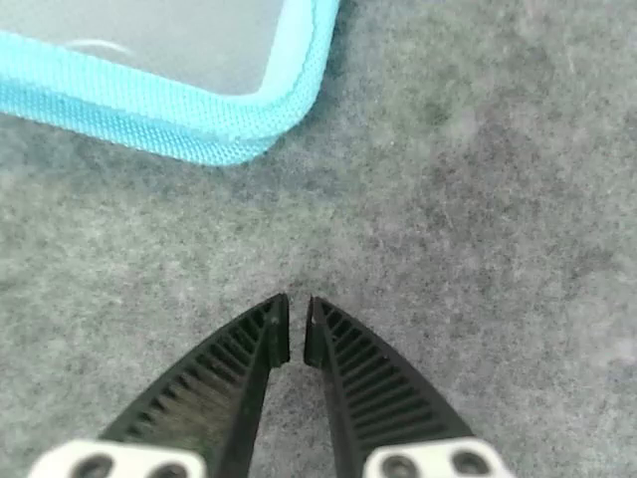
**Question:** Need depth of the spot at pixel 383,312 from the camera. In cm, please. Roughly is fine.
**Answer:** The spot at pixel 383,312 sits about 14cm away.

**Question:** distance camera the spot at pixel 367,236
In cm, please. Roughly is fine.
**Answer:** Around 14cm.

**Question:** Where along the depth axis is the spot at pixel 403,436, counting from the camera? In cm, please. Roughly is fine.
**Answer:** Somewhere near 8cm.

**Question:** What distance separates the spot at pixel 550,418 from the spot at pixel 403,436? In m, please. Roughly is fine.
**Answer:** approx 0.09m

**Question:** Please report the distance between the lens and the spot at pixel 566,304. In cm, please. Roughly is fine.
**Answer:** Approximately 15cm.

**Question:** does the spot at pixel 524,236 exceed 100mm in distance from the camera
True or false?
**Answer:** True

